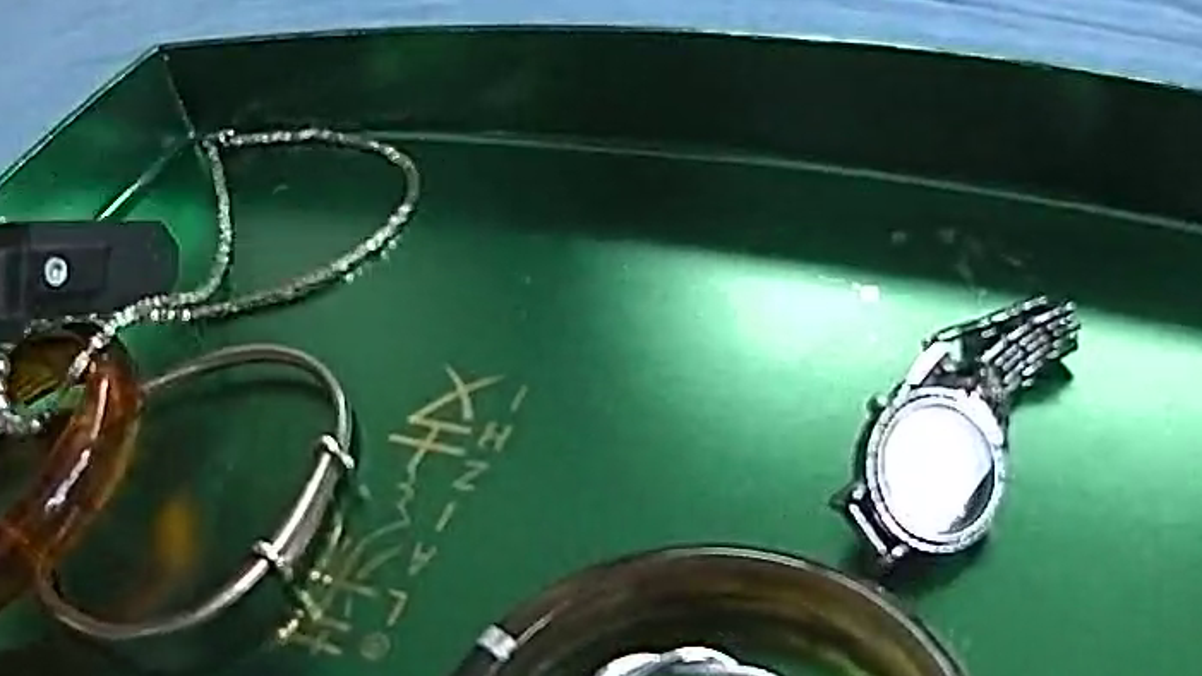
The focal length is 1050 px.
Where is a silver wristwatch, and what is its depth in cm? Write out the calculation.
Pixel: (923, 489)
Endpoints: (887, 395), (1006, 451)
Span in pixels = √((1006 − 887)² + (451 − 395)²) = 132 px
Real span ≈ 2.0 cm
Distance = focal length × real span ÷ span in pixels = 1050 × 2.0 ÷ 132 = 15.9 cm
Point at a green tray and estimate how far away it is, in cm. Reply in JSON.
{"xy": [637, 319], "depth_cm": 19.8}
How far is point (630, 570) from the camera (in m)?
0.144
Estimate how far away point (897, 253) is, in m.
0.200
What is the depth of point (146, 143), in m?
0.266
